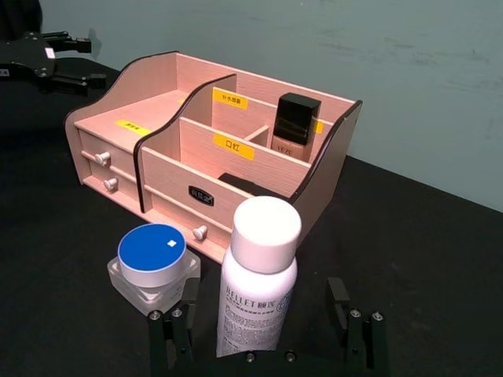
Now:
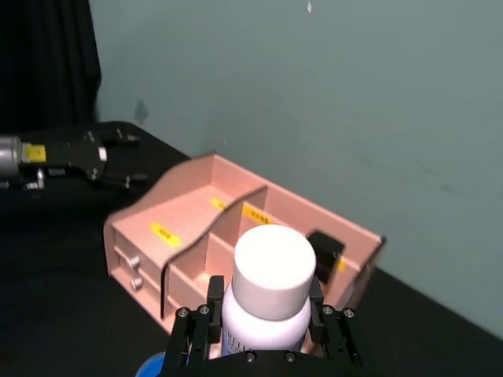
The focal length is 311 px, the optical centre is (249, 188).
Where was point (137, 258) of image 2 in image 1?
[106, 153]
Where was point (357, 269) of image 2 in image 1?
[334, 124]
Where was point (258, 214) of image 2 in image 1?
[229, 96]
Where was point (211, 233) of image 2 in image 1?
[181, 117]
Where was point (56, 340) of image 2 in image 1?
[33, 239]
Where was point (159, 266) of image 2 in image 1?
[131, 151]
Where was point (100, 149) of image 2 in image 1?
[47, 49]
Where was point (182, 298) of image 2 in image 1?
[160, 179]
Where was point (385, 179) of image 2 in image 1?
[355, 63]
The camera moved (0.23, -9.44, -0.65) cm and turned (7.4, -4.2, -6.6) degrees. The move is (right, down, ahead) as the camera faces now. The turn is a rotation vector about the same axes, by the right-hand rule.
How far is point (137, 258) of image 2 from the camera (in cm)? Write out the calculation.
In image 1: (106, 153)
Lens distortion: small
Corrected for the turn = (106, 153) rotated by (-7.4, 4.2, 6.6) degrees = (136, 179)
Disparity in y = 179 - 258 = -79 px
Pixels from centre = 179 - 188 = -9 px
Depth = (focal length * move down - pixels from centre * move ahead) / disparity = (311 * (-9.44) - (-9) * (-0.65)) / (-79) = (-2935.84 - 5.85) / (-79) = -2941.69 / (-79) = 37.2 cm
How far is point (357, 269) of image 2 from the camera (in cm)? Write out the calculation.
In image 1: (334, 124)
Lens distortion: small
Corrected for the turn = (334, 124) rotated by (-7.4, 4.2, 6.6) degrees = (362, 175)
Disparity in y = 175 - 269 = -94 px
Pixels from centre = 175 - 188 = -13 px
Depth = (focal length * move down - pixels from centre * move ahead) / disparity = (311 * (-9.44) - (-13) * (-0.65)) / (-94) = (-2935.84 - 8.45) / (-94) = -2944.29 / (-94) = 31.3 cm
